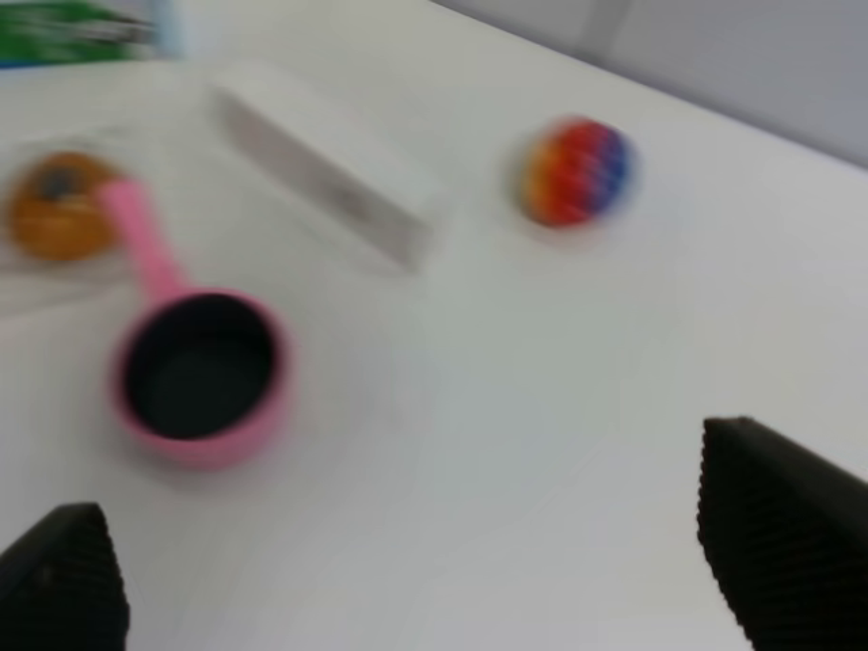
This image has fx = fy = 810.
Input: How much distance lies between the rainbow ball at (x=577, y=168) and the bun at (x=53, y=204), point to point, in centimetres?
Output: Approximately 28.6 centimetres.
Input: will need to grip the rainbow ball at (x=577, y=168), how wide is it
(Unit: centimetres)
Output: I'd say 5.8 centimetres.
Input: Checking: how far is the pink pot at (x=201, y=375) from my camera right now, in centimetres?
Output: Depth: 43.1 centimetres.
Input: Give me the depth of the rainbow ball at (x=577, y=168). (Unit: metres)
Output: I'd say 0.465 metres.
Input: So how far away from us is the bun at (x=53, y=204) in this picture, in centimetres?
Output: About 43.8 centimetres from the camera.
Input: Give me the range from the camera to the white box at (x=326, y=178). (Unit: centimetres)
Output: The camera is 45.9 centimetres from the white box at (x=326, y=178).
